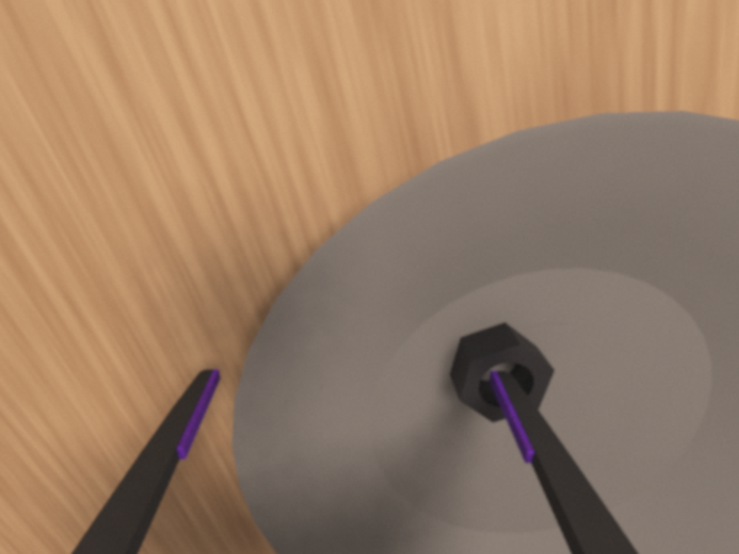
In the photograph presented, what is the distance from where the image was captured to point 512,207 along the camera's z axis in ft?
0.377

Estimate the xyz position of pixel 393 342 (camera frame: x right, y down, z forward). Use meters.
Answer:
(0.008, 0.021, 0.139)

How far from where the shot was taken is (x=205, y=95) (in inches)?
4.41

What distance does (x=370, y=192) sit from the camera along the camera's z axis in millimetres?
125

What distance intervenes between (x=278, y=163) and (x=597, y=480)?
0.167 meters

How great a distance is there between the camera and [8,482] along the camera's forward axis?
162 millimetres

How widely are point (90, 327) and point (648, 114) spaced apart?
16.7 cm

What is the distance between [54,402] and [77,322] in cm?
3.7

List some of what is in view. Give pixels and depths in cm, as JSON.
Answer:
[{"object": "nut", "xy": [493, 352], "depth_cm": 12.9}, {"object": "plate", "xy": [633, 340], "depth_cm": 14.6}]

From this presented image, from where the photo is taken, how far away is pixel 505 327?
137mm

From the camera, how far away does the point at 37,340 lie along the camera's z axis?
0.138 m

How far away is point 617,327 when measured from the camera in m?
0.143

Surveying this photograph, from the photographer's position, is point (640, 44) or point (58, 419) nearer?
point (640, 44)

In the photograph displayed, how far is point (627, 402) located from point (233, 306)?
0.140 meters

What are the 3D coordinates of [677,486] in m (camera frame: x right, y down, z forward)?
(0.118, 0.080, 0.171)

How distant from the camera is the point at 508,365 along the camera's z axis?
0.147 metres
